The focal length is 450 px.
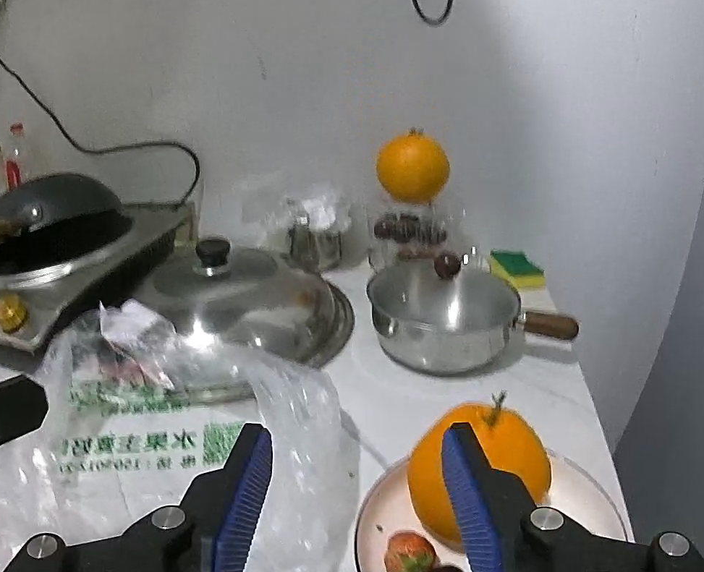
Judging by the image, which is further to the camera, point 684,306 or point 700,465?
point 684,306

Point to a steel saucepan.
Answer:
(446, 325)

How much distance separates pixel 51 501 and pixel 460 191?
0.670m

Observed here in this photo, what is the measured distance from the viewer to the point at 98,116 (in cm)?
74.1

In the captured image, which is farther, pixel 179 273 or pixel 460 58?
pixel 460 58

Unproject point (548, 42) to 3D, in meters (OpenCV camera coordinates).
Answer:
(0.295, -0.376, 0.557)

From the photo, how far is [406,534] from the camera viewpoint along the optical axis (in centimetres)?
24.1

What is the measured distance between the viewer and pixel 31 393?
0.382ft

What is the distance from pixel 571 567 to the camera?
0.198 ft

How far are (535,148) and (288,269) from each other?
16.63 inches

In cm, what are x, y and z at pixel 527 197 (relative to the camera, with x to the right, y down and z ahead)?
(27.9, -14.5, 66.8)

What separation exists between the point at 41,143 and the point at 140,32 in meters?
0.356

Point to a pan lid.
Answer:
(246, 306)

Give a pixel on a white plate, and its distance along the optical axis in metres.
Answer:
[595, 494], 0.261 metres

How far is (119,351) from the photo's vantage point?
1.262 feet

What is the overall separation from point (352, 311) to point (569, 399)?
282mm

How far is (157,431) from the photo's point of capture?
0.365 m

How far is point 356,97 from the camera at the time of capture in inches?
25.86

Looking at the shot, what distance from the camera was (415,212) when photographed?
581mm

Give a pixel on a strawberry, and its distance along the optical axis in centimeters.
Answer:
(410,556), 22.4 centimeters

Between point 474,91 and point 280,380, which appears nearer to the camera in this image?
point 280,380
